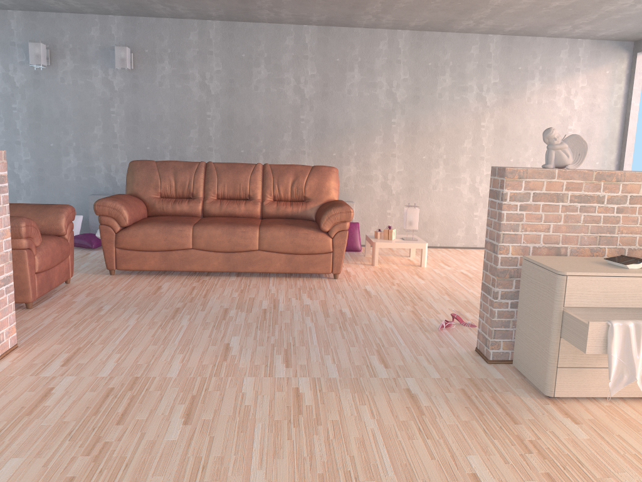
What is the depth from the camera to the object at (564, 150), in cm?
295.5
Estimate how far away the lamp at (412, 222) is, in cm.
568.6
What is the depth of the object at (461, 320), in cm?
370.5
